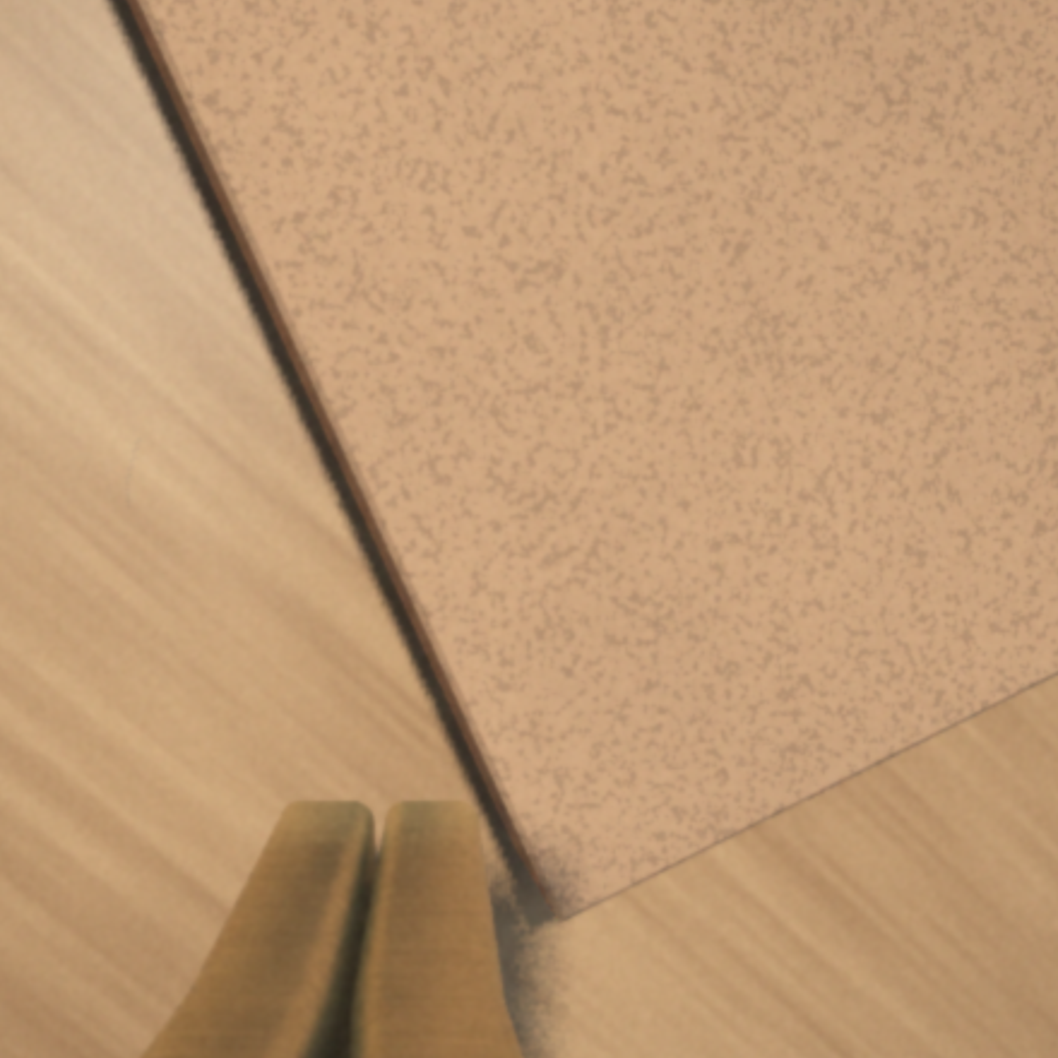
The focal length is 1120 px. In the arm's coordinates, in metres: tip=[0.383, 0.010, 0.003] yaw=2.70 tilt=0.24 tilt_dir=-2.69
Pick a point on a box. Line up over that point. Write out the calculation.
Box: pixel (693, 328)
Going straight down, the gripper lands at: (362, 774)
Gap right in the image ~ 0.034 m
Gap up in the image ~ 0.056 m
Image right, in the arm's axes = (cos(yaw), sin(yaw)) = (cos(2.70), sin(2.70)) = (-0.904, 0.427)
Image up, in the arm's axes = (-sin(yaw), cos(yaw)) = (-0.427, -0.904)
Move = gap right * image right + gap up * image up = 0.034 * (-0.904, 0.427) + 0.056 * (-0.427, -0.904) = (-0.055, -0.036) m
Goal = tip + move = (0.383, 0.010) + (-0.055, -0.036) = (0.328, -0.026) m
Distance to move = sqrt((-0.055)**2 + (-0.036)**2) = 0.066 m
Already lined up (within 0.02 m)? 0.066 >= 0.02, so no
